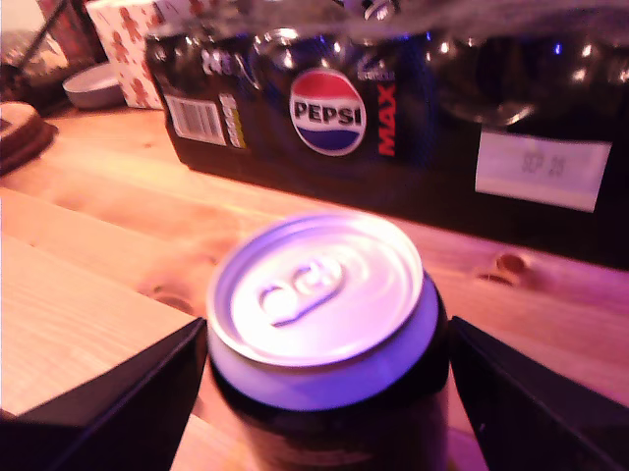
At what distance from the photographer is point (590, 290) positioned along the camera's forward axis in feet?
0.77

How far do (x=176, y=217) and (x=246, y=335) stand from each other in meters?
0.28

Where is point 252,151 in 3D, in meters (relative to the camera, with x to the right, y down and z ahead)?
(-0.054, -0.068, 0.350)

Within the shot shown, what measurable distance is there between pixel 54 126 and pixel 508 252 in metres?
0.57

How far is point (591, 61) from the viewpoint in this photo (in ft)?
0.64

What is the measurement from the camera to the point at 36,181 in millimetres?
455

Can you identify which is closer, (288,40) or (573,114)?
(573,114)

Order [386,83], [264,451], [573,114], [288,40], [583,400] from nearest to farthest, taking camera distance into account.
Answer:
[583,400] → [264,451] → [573,114] → [386,83] → [288,40]

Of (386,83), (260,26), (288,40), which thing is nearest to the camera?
(386,83)

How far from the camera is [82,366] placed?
251 mm

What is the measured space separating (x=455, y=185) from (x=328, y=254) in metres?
0.17

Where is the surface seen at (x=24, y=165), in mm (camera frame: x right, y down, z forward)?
(-328, -80, 494)

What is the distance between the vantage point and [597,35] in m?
0.20

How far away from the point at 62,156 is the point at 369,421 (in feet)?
1.69

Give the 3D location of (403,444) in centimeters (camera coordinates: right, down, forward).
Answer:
(1.9, 4.8, 10.5)

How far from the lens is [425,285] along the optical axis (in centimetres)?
10.5

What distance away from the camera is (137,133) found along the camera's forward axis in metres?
0.51

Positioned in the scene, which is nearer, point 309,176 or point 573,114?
point 573,114

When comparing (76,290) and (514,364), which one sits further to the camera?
(76,290)

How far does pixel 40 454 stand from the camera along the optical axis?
0.06 meters

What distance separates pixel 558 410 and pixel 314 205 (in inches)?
10.53

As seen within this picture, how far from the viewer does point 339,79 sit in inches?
10.66

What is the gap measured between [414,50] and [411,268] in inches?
6.83
